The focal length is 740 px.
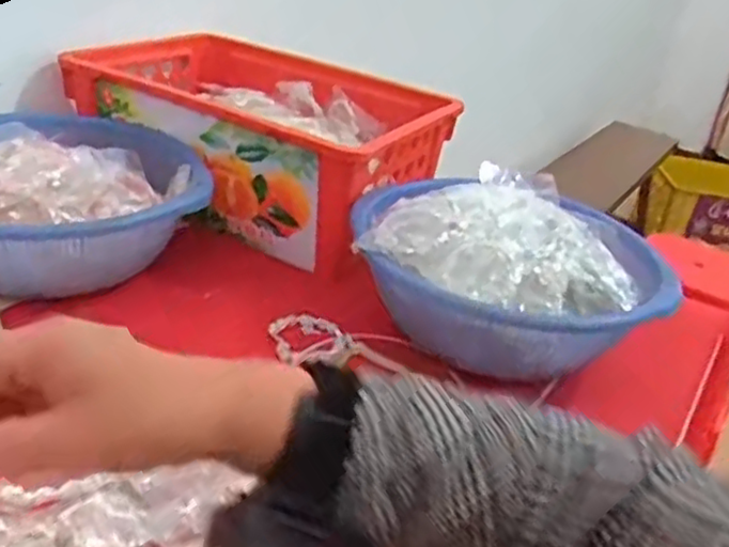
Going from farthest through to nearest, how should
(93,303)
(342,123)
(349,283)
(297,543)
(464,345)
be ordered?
1. (342,123)
2. (349,283)
3. (93,303)
4. (464,345)
5. (297,543)

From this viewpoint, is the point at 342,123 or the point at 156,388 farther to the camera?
the point at 342,123

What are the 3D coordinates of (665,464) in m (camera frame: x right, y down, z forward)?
(0.133, 0.084, 0.325)

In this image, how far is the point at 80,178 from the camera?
598mm

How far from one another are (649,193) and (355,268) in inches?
75.38

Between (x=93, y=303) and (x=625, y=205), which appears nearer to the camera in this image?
(x=93, y=303)

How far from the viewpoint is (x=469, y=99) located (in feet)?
9.084

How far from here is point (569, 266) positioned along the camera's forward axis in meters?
0.575

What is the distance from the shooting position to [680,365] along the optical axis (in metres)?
0.840

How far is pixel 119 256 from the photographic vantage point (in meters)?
0.584

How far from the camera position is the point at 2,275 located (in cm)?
55.8

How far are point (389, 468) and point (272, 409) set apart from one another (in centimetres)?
5.5

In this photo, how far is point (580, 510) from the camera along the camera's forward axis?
1.044 feet

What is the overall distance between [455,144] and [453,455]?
2.680 m

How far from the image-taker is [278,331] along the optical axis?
24.31 inches

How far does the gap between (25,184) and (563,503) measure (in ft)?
1.551

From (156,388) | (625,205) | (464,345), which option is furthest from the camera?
(625,205)

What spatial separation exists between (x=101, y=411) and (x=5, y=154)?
401 millimetres

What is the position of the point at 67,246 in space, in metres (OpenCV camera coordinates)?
(-0.223, -0.021, 0.554)

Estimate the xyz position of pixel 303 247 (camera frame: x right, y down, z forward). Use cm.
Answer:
(-5.9, -2.5, 70.1)

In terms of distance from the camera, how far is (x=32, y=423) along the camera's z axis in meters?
0.288

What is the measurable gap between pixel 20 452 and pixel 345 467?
0.421 feet

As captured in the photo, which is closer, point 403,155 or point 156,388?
point 156,388
